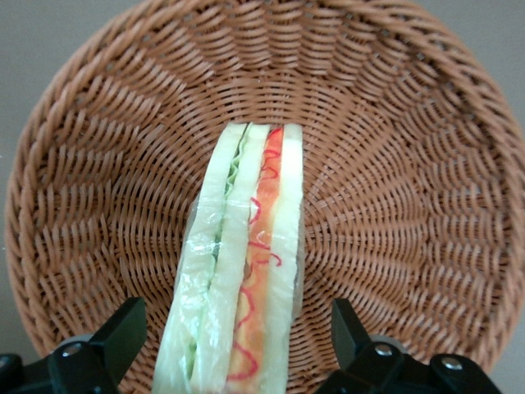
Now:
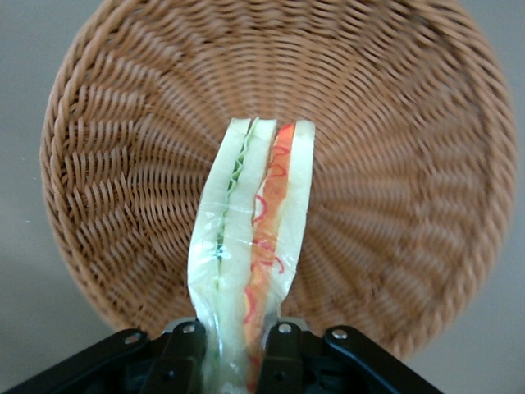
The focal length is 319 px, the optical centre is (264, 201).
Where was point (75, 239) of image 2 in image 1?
[31, 244]
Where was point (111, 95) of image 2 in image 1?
[126, 94]
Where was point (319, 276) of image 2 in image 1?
[296, 345]
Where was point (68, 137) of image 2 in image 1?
[62, 126]
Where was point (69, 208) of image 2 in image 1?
[35, 207]
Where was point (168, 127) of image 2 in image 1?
[178, 145]
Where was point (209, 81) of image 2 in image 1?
[236, 110]
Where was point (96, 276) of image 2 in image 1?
[43, 293]
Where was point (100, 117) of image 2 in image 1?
[105, 114]
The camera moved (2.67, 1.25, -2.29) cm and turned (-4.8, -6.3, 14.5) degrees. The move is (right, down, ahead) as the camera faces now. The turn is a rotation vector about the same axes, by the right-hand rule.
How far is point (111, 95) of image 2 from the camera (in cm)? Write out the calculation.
Same point in image 1: (126, 94)
Lens distortion: small
With the camera's turn undone = (126, 94) rotated by (4.8, 6.3, -14.5) degrees = (138, 103)
Parallax in x = 138 - 111 = 27 px
Pixels from centre = 138 - 264 = -126 px
Depth = (focal length * move right - pixels from centre * move ahead) / parallax = (319 * 2.67 - (-126) * (-2.29)) / 27 = (851.73 - 288.54) / 27 = 563.19 / 27 = 20.9 cm
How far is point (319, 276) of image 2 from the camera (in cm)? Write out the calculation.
Same point in image 1: (296, 345)
Lens distortion: small
With the camera's turn undone = (296, 345) rotated by (4.8, 6.3, -14.5) degrees = (362, 300)
Parallax in x = 362 - 319 = 43 px
Pixels from centre = 362 - 264 = 98 px
Depth = (focal length * move right - pixels from centre * move ahead) / parallax = (319 * 2.67 - 98 * (-2.29)) / 43 = (851.73 - (-224.42)) / 43 = 1076.15 / 43 = 25.0 cm
